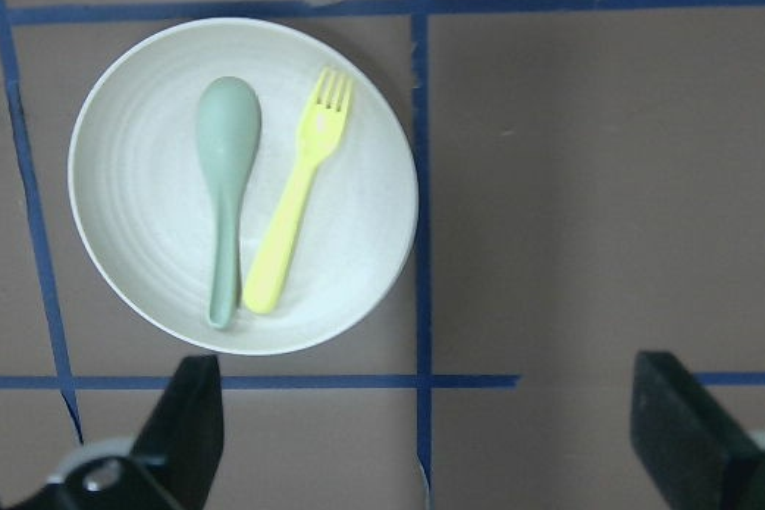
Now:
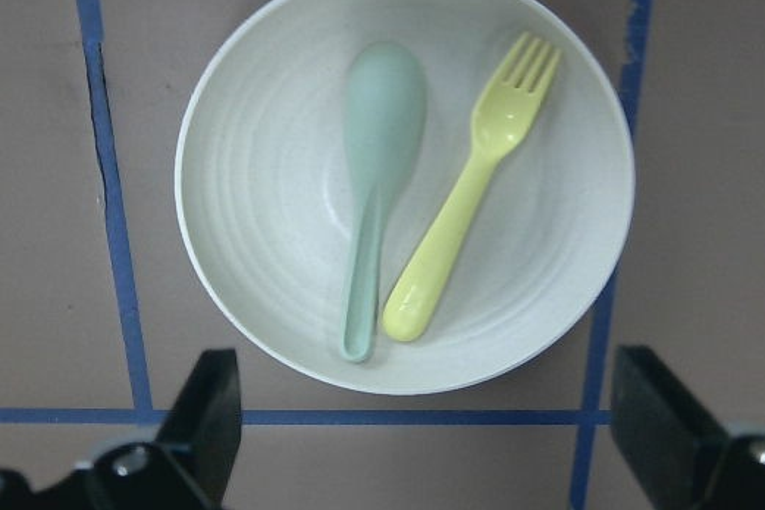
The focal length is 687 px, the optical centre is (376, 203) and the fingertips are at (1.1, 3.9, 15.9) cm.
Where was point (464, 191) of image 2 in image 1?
[294, 190]
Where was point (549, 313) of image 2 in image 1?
[369, 286]
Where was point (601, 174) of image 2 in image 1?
[399, 173]
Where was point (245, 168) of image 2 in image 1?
[129, 175]
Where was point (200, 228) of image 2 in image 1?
[93, 222]
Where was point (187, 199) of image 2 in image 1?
[80, 198]
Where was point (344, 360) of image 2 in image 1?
[212, 328]
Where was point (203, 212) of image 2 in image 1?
[96, 209]
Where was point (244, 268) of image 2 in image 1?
[133, 254]
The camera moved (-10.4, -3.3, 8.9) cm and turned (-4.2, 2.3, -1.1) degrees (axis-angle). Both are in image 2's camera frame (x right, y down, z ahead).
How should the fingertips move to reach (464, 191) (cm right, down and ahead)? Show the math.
In image 1: (294, 190)
Lens distortion: small
With the camera's turn undone = (294, 190) rotated by (4.2, -2.3, 1.1) degrees = (266, 137)
Parallax in x = 266 − 464 = -198 px
Pixels from centre = 266 − 376 = -110 px
Depth = (focal length × move right − pixels from centre × move ahead) ÷ parallax = (687 × (-10.4) − (-110) × 8.9) ÷ (-198) = (-7144.8 − (-979)) ÷ (-198) = -6165.8 ÷ (-198) = 31.1 cm
Right of the camera = (x − centre x) × depth ÷ focal length = (464 − 376) × 31.1 ÷ 687 = 4.0 cm
Down from the camera = (y − centre y) × depth ÷ focal length = (191 − 203) × 31.1 ÷ 687 = -0.5 cm
Offset = (right, down, depth) − fingertips = (4.0, -0.5, 31.1) − (1.1, 3.9, 15.9) = (2.9, -4.4, 15.2) cm
Between the fingers? no
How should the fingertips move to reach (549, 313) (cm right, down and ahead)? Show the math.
In image 1: (369, 286)
Lens distortion: small
With the camera's turn undone = (369, 286) rotated by (4.2, -2.3, 1.1) degrees = (340, 235)
Parallax in x = 340 − 549 = -209 px
Pixels from centre = 340 − 376 = -36 px
Depth = (focal length × move right − pixels from centre × move ahead) ÷ parallax = (687 × (-10.4) − (-36) × 8.9) ÷ (-209) = (-7144.8 − (-320.4)) ÷ (-209) = -6824.4 ÷ (-209) = 32.7 cm
Right of the camera = (x − centre x) × depth ÷ focal length = (549 − 376) × 32.7 ÷ 687 = 8.2 cm
Down from the camera = (y − centre y) × depth ÷ focal length = (313 − 203) × 32.7 ÷ 687 = 5.2 cm
Offset = (right, down, depth) − fingertips = (8.2, 5.2, 32.7) − (1.1, 3.9, 15.9) = (7.1, 1.3, 16.8) cm
Between the fingers? no
